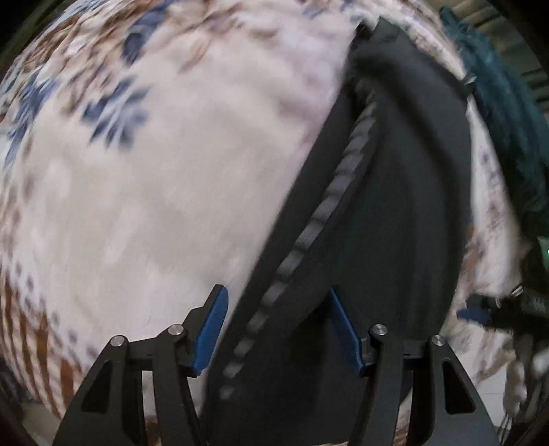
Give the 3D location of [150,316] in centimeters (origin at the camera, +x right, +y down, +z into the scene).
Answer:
(-9.0, 6.1, 12.5)

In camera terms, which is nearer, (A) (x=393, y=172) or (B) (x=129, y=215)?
(B) (x=129, y=215)

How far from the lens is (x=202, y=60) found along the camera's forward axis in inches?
5.54

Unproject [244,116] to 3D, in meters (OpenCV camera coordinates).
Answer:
(-0.025, -0.094, 0.151)

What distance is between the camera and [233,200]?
14.7 centimetres

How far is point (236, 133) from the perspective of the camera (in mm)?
149

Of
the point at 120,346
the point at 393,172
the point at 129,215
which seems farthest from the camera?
the point at 393,172

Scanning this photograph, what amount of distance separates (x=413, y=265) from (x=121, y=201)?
0.837 feet

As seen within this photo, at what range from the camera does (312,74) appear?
0.563 ft

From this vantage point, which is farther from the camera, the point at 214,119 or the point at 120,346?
the point at 214,119

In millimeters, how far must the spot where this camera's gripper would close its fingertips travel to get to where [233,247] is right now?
40

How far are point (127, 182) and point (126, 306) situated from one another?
9.2 cm

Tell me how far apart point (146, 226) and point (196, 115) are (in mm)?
94

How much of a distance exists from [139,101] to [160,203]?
0.099 m

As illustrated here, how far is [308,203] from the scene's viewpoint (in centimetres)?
15.3

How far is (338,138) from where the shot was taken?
16.5 cm

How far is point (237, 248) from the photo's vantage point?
0.479ft

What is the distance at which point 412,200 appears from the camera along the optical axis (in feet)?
0.563

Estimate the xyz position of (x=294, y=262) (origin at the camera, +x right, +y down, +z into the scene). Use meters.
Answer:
(0.014, 0.020, 0.141)

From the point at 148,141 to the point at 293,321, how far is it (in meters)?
0.173

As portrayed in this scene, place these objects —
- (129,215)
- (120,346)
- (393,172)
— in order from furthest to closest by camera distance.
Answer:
(393,172)
(129,215)
(120,346)

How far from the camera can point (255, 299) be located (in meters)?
0.141

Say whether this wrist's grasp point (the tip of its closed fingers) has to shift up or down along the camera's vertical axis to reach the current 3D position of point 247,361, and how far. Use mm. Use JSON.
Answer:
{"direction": "down", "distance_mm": 58}

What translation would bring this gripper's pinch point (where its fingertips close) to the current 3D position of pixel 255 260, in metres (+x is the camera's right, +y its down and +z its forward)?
(-0.013, -0.015, 0.018)

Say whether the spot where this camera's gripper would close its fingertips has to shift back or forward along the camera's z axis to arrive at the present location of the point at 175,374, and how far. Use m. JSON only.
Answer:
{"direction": "back", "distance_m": 0.077}

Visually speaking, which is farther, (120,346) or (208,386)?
(208,386)

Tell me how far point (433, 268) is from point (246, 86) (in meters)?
0.254
